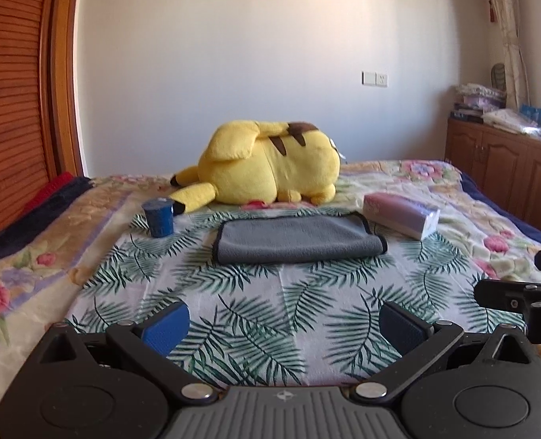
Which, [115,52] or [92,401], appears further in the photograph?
[115,52]

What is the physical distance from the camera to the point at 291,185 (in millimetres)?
791

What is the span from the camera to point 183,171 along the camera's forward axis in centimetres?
91.4

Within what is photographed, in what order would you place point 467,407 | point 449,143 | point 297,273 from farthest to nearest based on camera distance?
point 449,143 → point 297,273 → point 467,407

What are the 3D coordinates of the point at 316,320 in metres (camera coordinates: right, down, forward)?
(0.057, 0.126, 0.350)

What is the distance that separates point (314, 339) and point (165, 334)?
0.806 ft

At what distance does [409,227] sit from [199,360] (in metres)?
0.471

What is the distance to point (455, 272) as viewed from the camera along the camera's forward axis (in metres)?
0.434

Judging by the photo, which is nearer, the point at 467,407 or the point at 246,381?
the point at 467,407

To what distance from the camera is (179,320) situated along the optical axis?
0.411 feet

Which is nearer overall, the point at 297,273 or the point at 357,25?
the point at 297,273

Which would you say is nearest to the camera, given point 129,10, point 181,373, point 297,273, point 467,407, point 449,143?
point 467,407

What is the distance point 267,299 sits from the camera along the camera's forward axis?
0.391m

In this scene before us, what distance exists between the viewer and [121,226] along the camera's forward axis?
0.649 metres

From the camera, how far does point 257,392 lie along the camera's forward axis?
0.058 m

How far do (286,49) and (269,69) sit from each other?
167 millimetres

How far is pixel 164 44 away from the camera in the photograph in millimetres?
1488

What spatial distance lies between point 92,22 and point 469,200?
90.33 inches

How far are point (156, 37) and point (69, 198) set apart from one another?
1288 mm

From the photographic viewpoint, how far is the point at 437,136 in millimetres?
1778

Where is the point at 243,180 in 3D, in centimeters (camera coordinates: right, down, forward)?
(-6.8, -9.9, 74.6)

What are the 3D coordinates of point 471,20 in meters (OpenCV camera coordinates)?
(1.431, -1.505, 1.402)

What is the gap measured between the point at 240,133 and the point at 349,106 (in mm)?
1217
